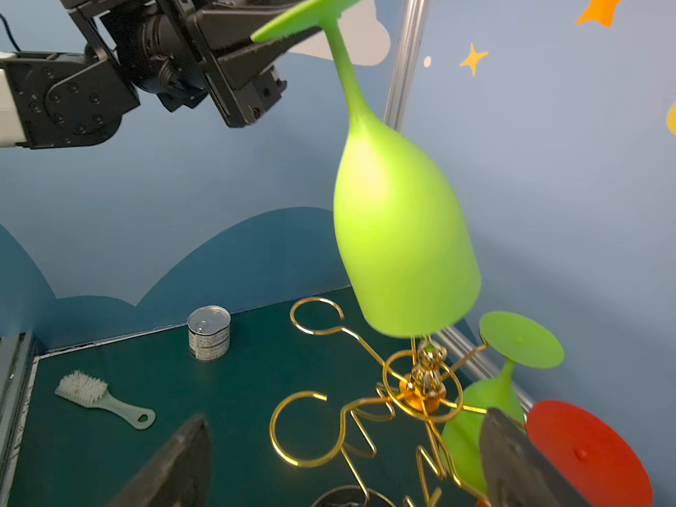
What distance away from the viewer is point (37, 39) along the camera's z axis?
472mm

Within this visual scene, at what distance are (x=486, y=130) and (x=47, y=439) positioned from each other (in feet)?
2.707

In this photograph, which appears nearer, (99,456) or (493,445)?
(493,445)

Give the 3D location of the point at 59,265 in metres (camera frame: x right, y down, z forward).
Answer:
(-0.503, 0.018, 0.627)

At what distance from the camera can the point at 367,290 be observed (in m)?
0.201

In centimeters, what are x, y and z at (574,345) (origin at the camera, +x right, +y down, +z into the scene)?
(36.5, 13.1, 54.6)

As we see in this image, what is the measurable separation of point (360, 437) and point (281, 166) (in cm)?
50.6

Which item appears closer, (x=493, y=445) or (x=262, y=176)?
(x=493, y=445)

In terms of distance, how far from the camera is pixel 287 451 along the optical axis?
1.779ft

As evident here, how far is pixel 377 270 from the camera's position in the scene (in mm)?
189

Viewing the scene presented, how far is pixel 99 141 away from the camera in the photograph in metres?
0.269

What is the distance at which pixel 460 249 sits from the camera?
0.191 m

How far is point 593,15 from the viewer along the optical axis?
45.0cm

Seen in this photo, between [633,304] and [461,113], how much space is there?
400mm

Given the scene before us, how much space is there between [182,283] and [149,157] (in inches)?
10.37

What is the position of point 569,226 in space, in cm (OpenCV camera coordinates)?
(34.9, -4.0, 52.2)

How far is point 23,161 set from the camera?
0.533 metres

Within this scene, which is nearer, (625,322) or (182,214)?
(625,322)

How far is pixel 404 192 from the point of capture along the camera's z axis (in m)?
0.177

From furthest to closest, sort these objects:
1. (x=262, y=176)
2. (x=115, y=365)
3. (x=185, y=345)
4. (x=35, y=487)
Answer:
(x=262, y=176) > (x=185, y=345) > (x=115, y=365) > (x=35, y=487)

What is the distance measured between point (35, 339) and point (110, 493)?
36.1cm

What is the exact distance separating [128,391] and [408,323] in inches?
22.71

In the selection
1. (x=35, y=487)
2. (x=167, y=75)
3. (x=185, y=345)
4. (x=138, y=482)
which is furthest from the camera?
(x=185, y=345)
